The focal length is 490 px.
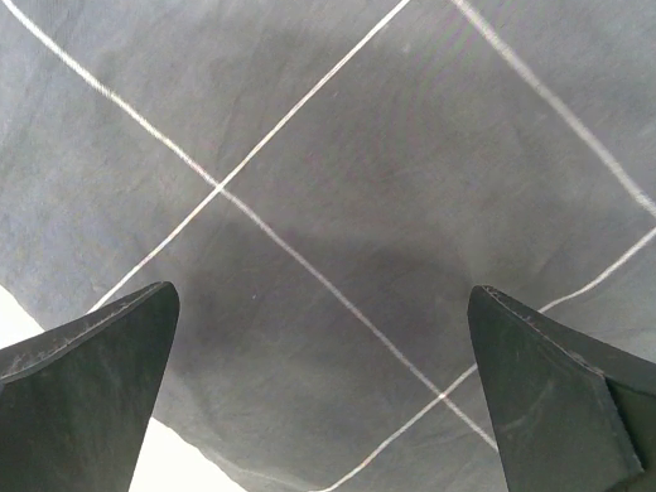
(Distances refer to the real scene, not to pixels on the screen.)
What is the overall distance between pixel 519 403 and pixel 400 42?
98 mm

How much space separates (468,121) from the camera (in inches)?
5.54

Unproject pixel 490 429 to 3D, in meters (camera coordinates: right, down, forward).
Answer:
(0.055, 0.063, 0.167)

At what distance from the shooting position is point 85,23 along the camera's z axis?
0.141m

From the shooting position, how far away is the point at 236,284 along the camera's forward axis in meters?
0.161

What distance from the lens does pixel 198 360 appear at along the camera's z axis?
17.0cm

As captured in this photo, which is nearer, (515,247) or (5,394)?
(5,394)

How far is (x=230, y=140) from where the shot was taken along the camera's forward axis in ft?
0.485

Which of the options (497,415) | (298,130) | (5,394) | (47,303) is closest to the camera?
(5,394)

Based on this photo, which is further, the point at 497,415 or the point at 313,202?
the point at 313,202

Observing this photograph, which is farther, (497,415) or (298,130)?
(298,130)

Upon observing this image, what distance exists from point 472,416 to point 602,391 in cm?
9.9

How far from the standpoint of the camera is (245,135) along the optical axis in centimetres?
14.7

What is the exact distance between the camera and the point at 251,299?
16.2cm

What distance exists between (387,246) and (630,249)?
0.241ft

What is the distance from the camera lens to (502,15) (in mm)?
131

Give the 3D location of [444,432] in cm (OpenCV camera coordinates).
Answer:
(4.0, 6.4, 16.8)

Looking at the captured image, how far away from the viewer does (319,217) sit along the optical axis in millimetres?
153

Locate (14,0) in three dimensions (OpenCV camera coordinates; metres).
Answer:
(-0.091, -0.071, 0.142)

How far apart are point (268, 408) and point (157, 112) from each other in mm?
104

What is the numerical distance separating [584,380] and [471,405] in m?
0.092

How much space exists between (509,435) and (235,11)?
0.132m

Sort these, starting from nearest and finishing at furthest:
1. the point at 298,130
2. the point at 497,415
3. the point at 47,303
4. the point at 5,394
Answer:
the point at 5,394 < the point at 497,415 < the point at 298,130 < the point at 47,303
